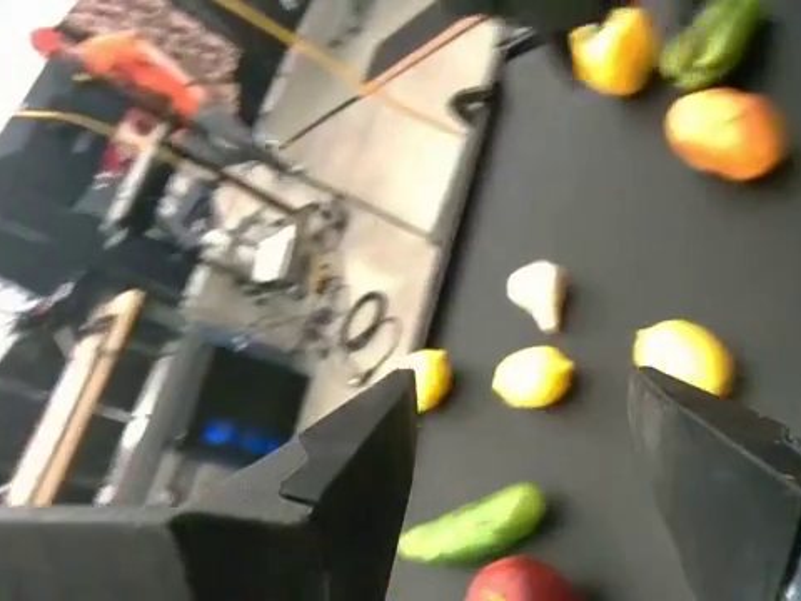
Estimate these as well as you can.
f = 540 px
Input: Using depth, how far is the green cucumber at (483, 528) from the lemon at (534, 373)?
[A] 210 millimeters
[B] 132 millimeters
[C] 334 millimeters
Output: [B]
Input: What does the lemon at (534, 373) measure across?
[A] 34 millimeters
[B] 70 millimeters
Output: [B]
